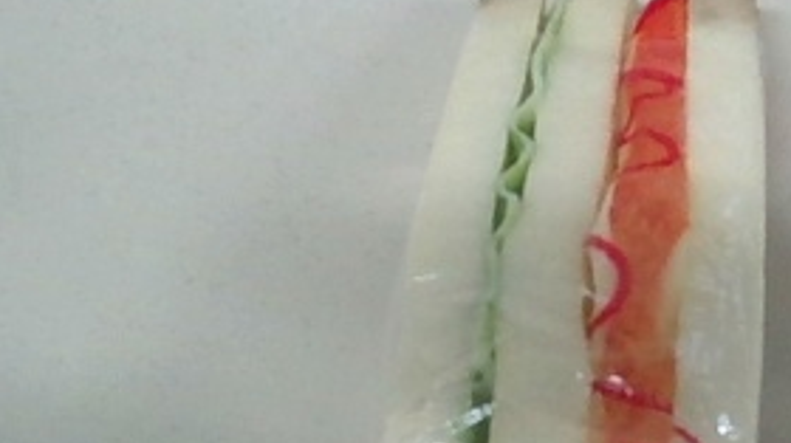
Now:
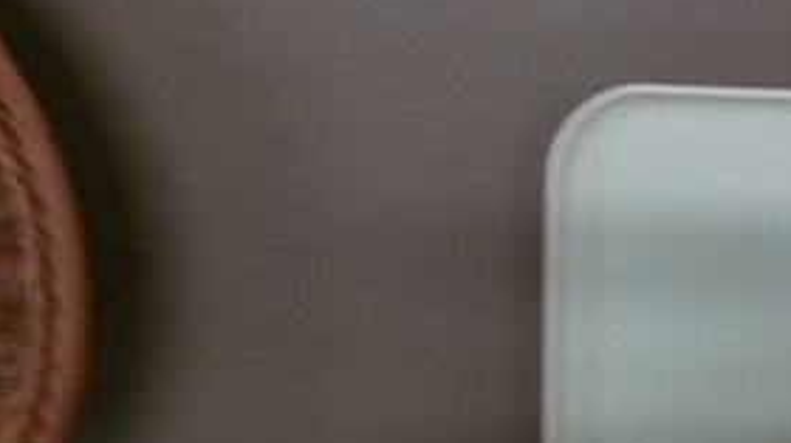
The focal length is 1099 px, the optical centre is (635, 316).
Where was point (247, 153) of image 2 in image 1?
out of view
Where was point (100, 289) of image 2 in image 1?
out of view
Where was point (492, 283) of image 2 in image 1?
out of view
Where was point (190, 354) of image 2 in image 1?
out of view
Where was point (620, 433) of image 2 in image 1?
out of view
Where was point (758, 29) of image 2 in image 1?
out of view
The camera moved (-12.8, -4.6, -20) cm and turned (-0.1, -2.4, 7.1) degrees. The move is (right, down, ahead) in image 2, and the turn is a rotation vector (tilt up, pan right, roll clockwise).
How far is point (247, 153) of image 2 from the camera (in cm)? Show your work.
In image 1: out of view, so can't triangulate
Estimated depth ≈ 39.9 cm
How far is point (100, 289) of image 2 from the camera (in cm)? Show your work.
In image 1: out of view, so can't triangulate
Estimated depth ≈ 41.3 cm
